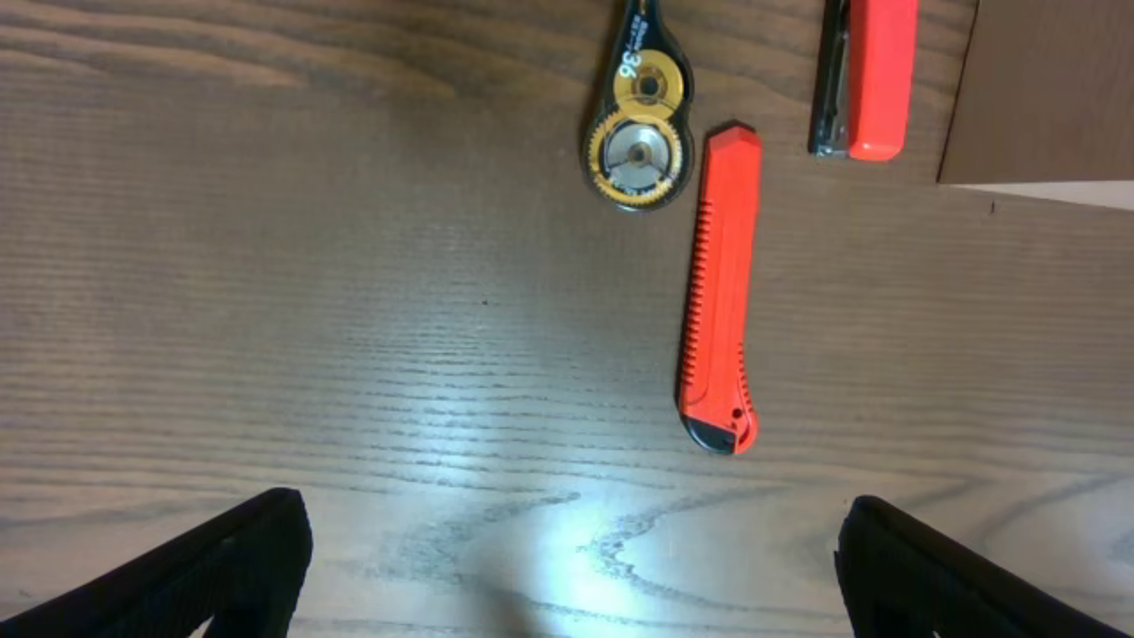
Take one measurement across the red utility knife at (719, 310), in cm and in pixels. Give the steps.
Real size ≈ 14.5 cm
Edge pixels: (717, 452), (722, 132)
Apparent size = sqrt((722 - 717)^2 + (452 - 132)^2) = 320 px
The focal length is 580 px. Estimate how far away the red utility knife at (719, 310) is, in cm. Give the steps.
Distance = focal length * real size / apparent size = 580 * 14.5 / 320 = 26.3 cm
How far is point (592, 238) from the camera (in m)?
0.26
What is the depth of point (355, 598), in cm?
28.3
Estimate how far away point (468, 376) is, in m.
0.27
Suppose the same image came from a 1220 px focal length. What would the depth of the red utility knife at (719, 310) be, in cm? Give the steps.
Distance = focal length * real size / apparent size = 1220 * 14.5 / 320 = 55.3 cm
